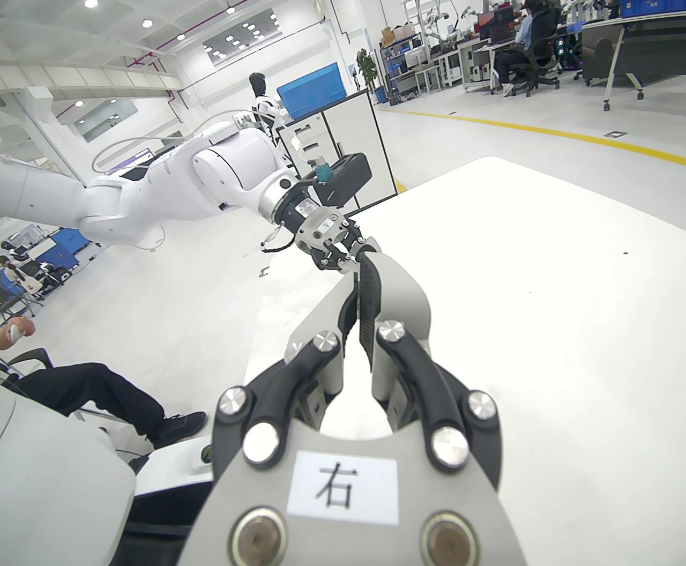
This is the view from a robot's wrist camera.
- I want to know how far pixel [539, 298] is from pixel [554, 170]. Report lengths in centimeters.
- Roughly 221.9 cm.
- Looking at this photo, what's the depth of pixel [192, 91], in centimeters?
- Roughly 539.3 cm.
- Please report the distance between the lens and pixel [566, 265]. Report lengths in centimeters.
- Roughly 29.6 cm.
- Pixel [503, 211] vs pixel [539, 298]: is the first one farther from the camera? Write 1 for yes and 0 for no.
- 1
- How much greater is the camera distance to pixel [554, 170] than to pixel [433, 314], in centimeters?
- Roughly 154.9 cm.
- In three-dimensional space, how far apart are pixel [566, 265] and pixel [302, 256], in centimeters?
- Roughly 47.8 cm.
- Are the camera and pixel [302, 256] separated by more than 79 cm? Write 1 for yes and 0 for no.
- 0
